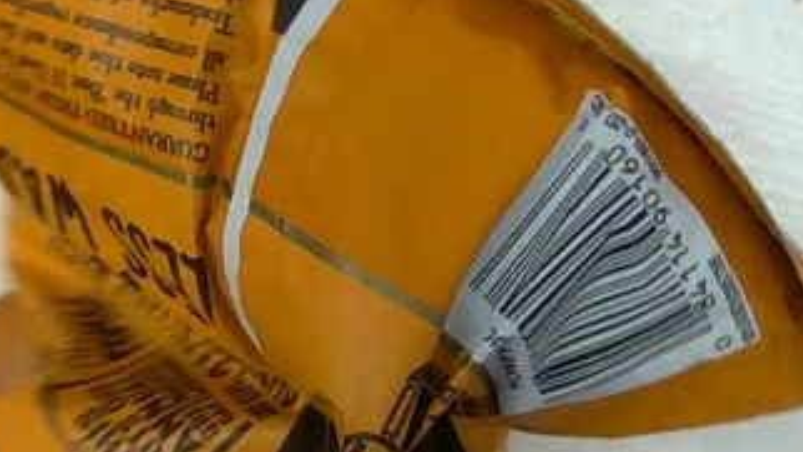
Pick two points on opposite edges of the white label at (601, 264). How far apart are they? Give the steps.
Physical size ≈ 3.1 cm
Endpoints: (472, 354), (690, 204)
Size in pixels = √((690 - 472)² + (354 - 204)²) = 265 px
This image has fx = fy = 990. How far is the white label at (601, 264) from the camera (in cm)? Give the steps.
Distance from the camera = focal length × physical size / size in pixels = 990 × 3.1 / 265 = 11.6 cm
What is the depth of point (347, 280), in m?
0.119
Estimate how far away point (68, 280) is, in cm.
17.7
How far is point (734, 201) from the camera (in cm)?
11.5
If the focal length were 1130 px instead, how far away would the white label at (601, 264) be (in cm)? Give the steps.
Distance from the camera = focal length × physical size / size in pixels = 1130 × 3.1 / 265 = 13.2 cm
